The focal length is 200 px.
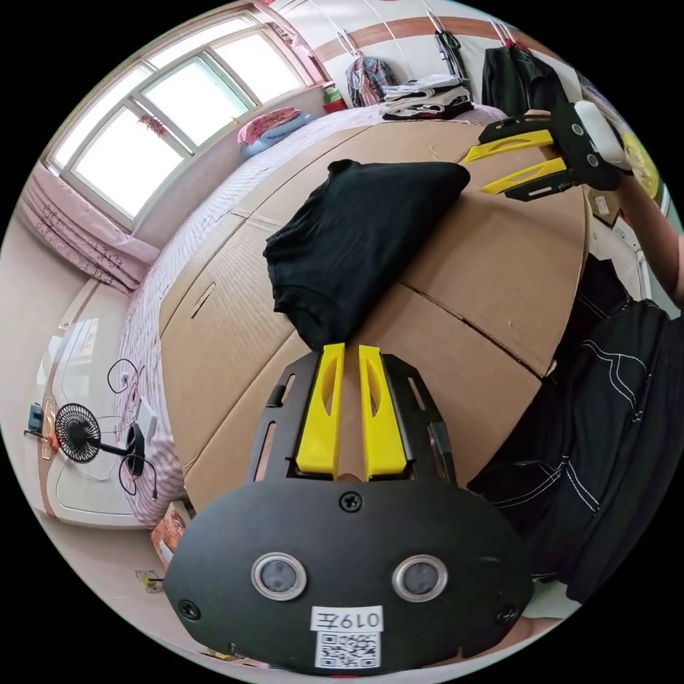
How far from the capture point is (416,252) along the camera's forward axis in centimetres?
23.2

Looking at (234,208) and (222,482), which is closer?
(222,482)

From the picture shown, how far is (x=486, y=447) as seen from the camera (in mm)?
142

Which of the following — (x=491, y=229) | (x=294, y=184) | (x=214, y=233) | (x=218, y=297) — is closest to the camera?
(x=491, y=229)

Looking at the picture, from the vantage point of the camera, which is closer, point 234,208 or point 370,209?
point 370,209

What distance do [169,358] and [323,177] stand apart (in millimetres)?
643

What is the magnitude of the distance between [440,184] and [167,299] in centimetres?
94.2

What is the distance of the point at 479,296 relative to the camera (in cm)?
18.6

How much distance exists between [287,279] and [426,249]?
19.6cm

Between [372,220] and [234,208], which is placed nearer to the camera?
[372,220]

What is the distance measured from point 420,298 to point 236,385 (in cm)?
28.4

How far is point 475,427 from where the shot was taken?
6.02 inches

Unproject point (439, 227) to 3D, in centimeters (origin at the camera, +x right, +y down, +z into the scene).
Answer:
(12.9, -16.4, 23.0)

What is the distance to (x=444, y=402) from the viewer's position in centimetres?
17.1

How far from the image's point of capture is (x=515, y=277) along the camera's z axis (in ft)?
0.565

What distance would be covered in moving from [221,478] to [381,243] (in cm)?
40.9

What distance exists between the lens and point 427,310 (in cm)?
20.6

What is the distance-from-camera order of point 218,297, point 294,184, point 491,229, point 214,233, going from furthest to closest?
1. point 214,233
2. point 294,184
3. point 218,297
4. point 491,229

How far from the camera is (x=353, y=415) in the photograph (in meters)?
0.201

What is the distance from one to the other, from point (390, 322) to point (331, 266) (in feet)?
0.364

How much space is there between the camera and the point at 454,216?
0.226 metres

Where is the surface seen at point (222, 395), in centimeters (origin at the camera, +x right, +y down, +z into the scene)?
(-20.1, 8.0, 28.6)

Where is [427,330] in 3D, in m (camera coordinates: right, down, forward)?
(0.086, -0.017, 0.200)
